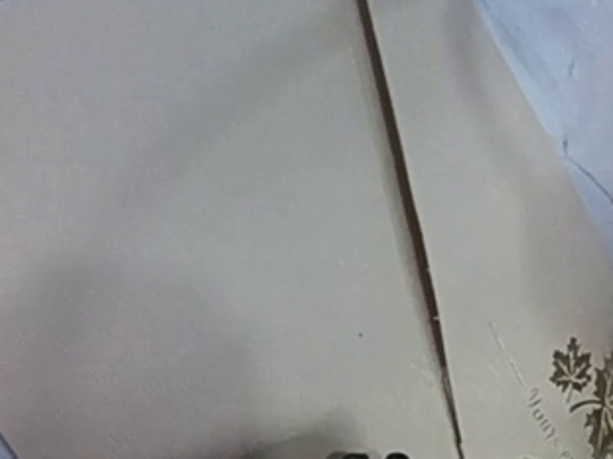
[INFO] closest between the point at column 68, row 333 and the point at column 466, row 48: the point at column 68, row 333
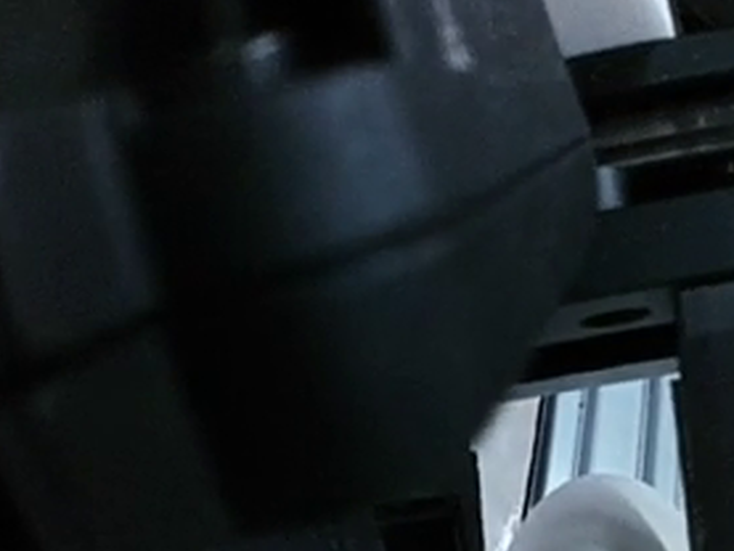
[INFO] closest between the point at column 650, row 165 and the point at column 613, row 427: the point at column 650, row 165
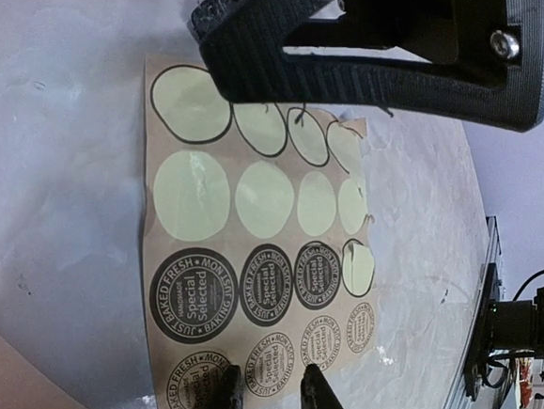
[INFO] closest between the point at column 464, row 241 and the point at column 88, row 222: the point at column 88, row 222
